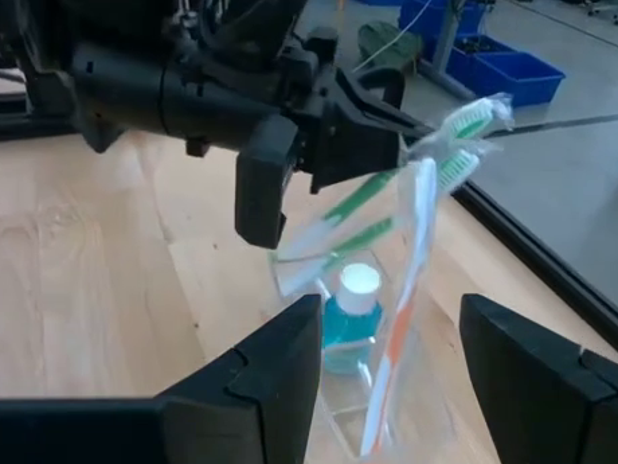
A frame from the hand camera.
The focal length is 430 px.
How far are the gripper fingertips from the blue bottle in meters? Leave out the unit.
0.141
